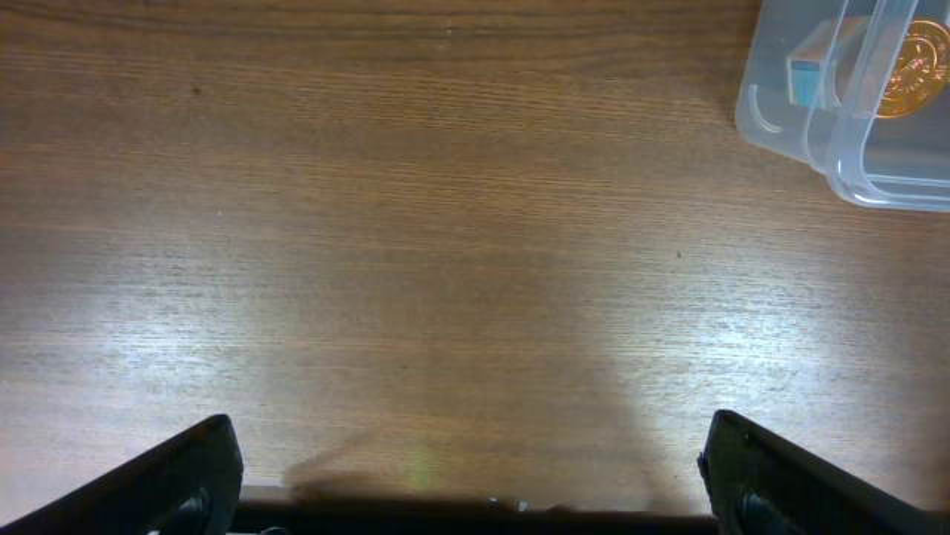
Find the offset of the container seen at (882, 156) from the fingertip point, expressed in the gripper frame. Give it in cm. Shift 22.6cm to the right, 1.2cm up and 19.5cm forward.
